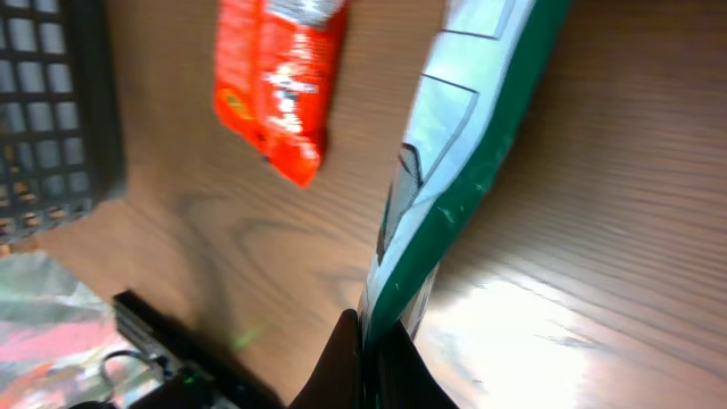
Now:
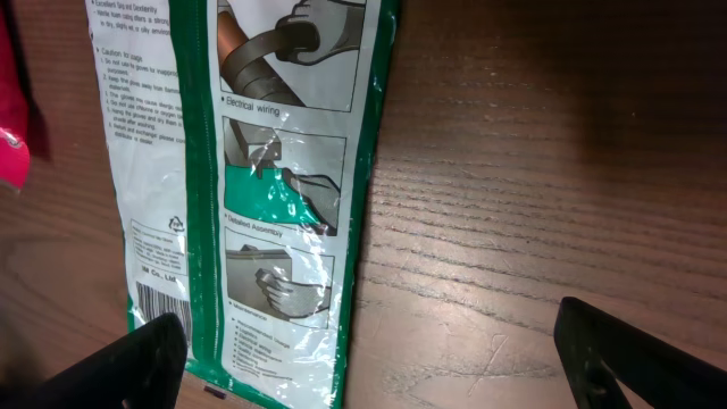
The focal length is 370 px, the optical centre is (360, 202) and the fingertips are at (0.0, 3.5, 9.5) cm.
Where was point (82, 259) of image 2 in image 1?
[313, 249]
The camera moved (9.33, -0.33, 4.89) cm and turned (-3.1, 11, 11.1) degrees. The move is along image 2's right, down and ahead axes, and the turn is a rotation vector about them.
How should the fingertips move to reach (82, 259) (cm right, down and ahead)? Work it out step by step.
Same point in image 1: (313, 249)
Lens distortion: small
Without the rotation = (313, 249) rotated by (3.1, -11, -11.1) degrees = (248, 246)
Disparity in x = 248 - 82 = 166 px
Pixels from centre = 248 - 360 = -112 px
Depth = (focal length × move right - pixels from centre × move ahead) / disparity = (370 × 9.33 - (-112) × 4.89) / 166 = (3452.1 - (-547.68)) / 166 = 3999.78 / 166 = 24.1 cm
Right of the camera ≈ -18.3 cm
Down from the camera ≈ 3.7 cm
Offset = (right, down, depth) - fingertips = (-18.3, 3.7, 24.1) - (0.0, 3.5, 9.5) = (-18.3, 0.2, 14.6) cm
Is that point where the fingertips would close? no
